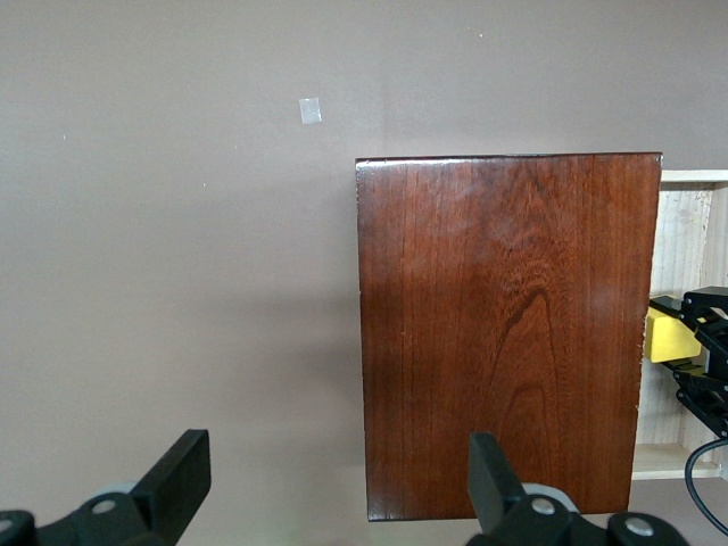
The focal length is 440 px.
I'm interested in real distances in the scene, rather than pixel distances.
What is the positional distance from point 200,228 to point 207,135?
0.387ft

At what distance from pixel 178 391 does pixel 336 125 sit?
16.74 inches

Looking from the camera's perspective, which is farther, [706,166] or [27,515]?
[706,166]

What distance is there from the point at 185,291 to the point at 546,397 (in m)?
0.461

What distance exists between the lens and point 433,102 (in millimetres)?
553

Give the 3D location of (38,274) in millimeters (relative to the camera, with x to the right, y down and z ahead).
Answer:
(-443, -4, 587)

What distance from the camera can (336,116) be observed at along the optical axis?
21.83 inches

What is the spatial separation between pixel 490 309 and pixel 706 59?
464 millimetres

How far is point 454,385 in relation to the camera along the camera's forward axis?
0.399 meters

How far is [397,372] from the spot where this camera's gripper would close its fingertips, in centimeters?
23.6

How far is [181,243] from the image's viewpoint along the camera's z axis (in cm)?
58.2

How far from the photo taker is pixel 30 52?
0.537 meters

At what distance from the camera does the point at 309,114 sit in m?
0.554

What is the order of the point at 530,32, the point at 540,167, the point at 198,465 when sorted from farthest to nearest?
the point at 530,32 > the point at 540,167 > the point at 198,465

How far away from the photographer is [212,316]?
1.970ft

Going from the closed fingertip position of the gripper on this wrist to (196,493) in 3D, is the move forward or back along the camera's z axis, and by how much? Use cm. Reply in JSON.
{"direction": "back", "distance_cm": 2.3}

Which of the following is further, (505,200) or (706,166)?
(706,166)

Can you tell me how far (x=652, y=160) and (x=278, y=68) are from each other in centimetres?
42.4

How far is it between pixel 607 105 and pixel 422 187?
0.352 metres

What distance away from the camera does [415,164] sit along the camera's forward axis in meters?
0.364

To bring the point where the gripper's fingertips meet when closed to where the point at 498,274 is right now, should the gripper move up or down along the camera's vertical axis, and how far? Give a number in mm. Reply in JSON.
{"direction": "up", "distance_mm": 65}

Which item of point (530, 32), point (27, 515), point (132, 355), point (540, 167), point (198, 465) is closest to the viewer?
point (27, 515)

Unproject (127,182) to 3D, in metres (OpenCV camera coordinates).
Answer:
(-0.310, -0.124, 0.567)

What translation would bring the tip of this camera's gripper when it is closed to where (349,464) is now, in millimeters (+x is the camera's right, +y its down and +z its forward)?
(-16, 211, 479)

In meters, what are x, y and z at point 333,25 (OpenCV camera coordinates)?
(-0.041, -0.308, 0.535)

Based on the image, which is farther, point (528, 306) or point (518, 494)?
point (528, 306)

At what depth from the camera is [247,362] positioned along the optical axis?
0.613 metres
